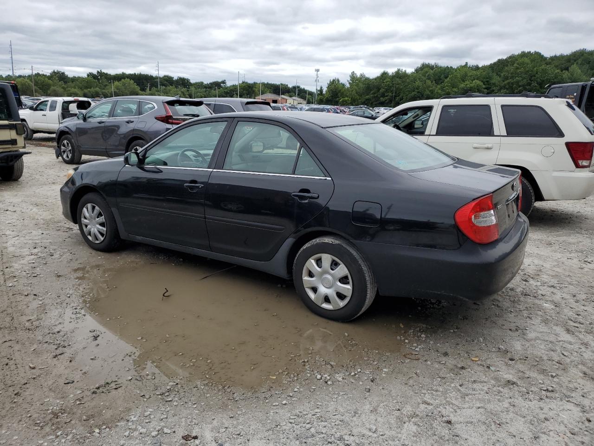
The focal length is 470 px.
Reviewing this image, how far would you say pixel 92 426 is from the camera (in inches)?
101

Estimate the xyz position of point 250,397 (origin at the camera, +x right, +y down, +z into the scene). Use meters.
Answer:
(-0.28, 1.05, 2.84)

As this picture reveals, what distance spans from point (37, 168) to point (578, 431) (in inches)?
497

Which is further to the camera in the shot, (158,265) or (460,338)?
(158,265)

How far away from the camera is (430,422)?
103 inches

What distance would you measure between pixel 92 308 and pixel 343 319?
6.96 feet

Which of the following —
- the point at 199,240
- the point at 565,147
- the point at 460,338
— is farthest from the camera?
the point at 565,147

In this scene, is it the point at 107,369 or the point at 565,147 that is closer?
the point at 107,369

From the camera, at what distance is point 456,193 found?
3.25 meters

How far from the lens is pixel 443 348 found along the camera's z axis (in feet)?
11.2

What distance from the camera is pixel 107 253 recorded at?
534 cm

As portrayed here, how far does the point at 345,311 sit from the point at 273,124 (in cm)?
172

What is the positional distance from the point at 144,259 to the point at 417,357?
10.6 feet

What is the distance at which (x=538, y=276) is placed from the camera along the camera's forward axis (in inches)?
189

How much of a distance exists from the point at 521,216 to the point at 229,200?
2.55 metres

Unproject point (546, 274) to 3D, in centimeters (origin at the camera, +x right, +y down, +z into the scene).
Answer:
(256, 53, 485)

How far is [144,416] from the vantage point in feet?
8.72

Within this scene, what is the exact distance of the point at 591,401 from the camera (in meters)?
2.79

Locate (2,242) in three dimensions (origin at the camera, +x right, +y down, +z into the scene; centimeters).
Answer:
(-353, 24, 565)

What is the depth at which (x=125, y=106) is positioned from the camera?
36.8 feet

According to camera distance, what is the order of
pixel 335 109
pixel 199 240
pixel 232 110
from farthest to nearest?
pixel 335 109 → pixel 232 110 → pixel 199 240

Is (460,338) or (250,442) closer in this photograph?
(250,442)

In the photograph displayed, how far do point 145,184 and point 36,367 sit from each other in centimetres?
212
